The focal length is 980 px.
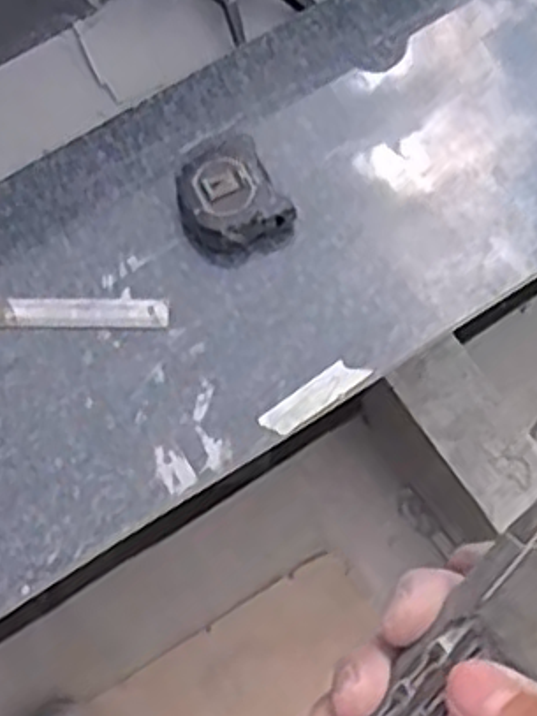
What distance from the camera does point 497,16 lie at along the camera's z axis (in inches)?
36.62

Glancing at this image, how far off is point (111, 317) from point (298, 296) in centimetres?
15.8

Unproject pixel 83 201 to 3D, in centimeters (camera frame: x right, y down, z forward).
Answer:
(-16.3, -13.8, 87.0)

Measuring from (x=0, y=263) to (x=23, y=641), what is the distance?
693 mm

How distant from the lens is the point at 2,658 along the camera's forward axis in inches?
52.61

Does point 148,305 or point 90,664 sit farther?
point 90,664

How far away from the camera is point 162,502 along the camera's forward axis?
77.4cm

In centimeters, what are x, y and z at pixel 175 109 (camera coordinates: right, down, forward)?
(-8.4, -22.4, 89.1)

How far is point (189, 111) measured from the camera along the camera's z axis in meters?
0.890

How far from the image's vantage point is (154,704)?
1.332m

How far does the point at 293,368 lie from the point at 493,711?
0.589 metres

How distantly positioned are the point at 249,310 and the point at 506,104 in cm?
30.6

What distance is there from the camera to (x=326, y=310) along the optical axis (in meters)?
0.828

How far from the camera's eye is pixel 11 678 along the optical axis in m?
1.333

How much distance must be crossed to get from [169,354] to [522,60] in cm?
42.9

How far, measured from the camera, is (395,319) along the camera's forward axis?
819 mm

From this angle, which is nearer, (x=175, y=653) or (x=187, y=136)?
(x=187, y=136)

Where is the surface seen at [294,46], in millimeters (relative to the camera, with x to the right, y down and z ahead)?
(25, -289, 916)

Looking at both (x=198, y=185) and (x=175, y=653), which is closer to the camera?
(x=198, y=185)

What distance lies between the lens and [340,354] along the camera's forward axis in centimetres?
81.4

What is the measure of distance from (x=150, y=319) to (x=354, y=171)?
0.748 ft
